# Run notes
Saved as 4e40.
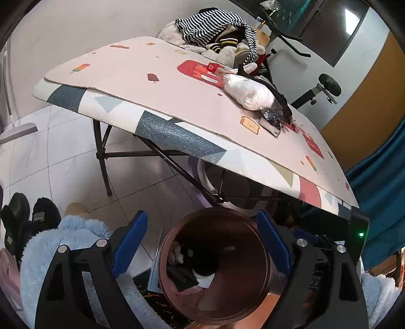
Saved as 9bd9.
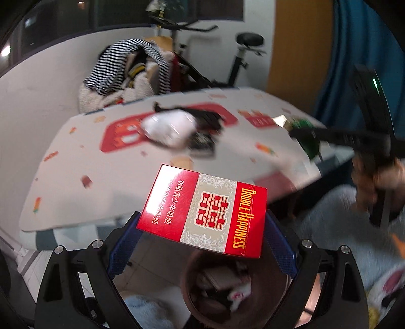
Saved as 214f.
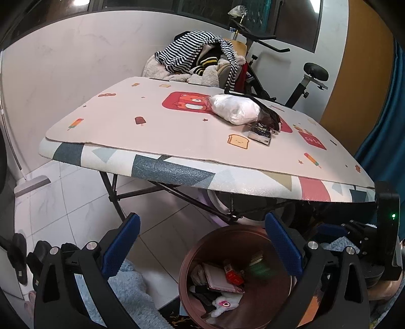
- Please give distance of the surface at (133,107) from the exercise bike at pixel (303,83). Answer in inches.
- 44.7 in
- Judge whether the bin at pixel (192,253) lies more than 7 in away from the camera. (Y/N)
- Y
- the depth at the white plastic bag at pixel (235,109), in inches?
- 12.1 in
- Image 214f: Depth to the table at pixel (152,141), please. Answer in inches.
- 9.7 in
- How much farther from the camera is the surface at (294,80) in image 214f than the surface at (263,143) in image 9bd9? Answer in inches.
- 27.7 in
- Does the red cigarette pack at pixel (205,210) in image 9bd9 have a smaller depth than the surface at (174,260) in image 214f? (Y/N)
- Y
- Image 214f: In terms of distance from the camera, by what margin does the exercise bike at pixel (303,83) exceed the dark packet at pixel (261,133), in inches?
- 20.7 in
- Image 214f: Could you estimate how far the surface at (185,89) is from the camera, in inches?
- 20.1 in
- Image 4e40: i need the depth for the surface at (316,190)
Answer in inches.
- 9.8 in
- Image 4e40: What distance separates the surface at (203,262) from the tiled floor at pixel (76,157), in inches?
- 28.3 in
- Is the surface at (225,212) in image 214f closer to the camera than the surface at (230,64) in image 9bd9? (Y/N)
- Y
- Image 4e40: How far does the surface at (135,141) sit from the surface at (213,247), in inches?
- 25.3 in
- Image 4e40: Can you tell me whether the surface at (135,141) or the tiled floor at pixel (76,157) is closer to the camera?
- the tiled floor at pixel (76,157)
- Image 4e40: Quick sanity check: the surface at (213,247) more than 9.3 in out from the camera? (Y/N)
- Y
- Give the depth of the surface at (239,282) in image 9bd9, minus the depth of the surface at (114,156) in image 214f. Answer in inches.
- 6.7 in
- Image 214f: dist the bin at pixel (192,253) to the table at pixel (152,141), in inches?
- 8.5 in
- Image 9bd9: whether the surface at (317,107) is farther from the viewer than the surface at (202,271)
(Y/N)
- Y
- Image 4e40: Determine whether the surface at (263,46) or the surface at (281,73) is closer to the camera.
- the surface at (263,46)
